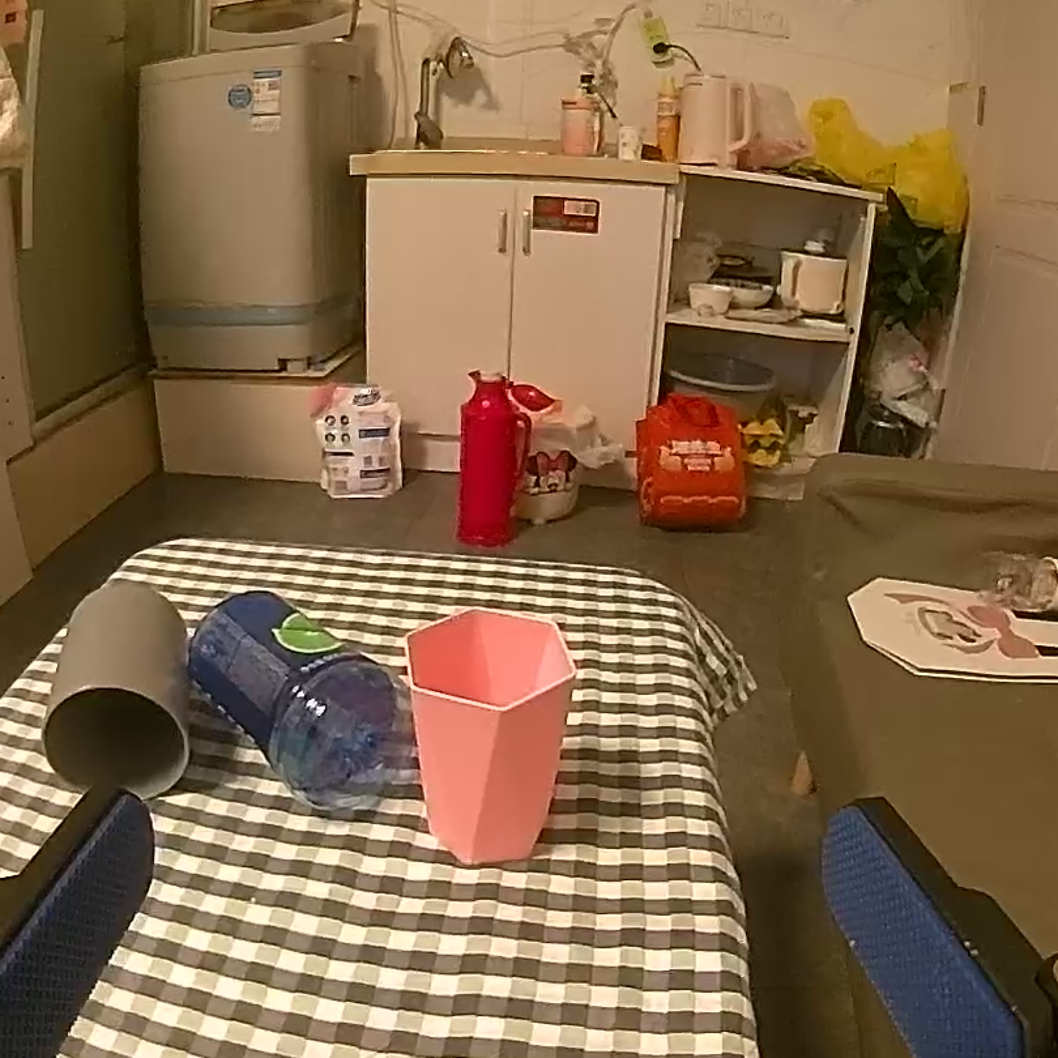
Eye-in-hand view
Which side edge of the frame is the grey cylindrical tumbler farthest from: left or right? right
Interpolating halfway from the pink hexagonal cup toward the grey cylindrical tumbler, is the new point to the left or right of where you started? left
